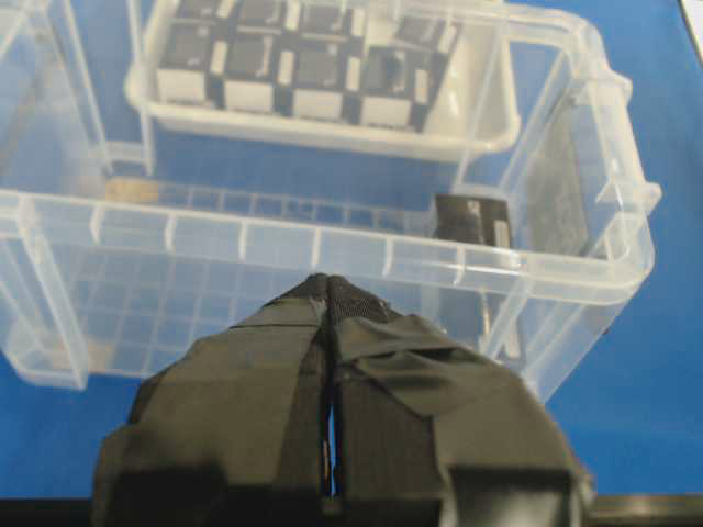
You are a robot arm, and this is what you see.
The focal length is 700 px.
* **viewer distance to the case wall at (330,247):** 11.3 inches
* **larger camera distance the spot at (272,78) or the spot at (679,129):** The spot at (679,129)
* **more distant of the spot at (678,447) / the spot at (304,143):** The spot at (304,143)
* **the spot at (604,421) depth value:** 17.0 inches
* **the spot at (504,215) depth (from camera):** 18.0 inches
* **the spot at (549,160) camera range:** 16.3 inches
